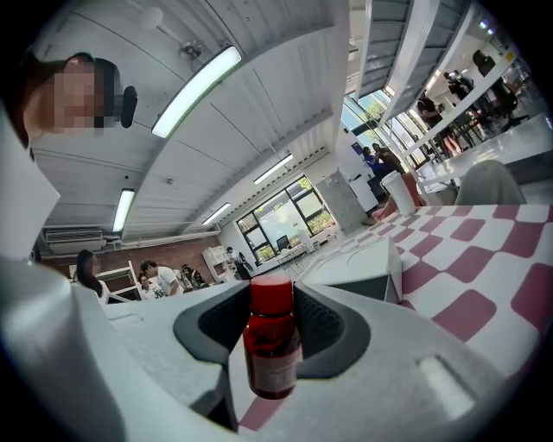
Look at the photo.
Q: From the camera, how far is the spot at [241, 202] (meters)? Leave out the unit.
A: 4.928
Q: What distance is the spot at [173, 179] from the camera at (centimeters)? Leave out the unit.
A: 218.0
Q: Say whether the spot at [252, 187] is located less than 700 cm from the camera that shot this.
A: Yes.
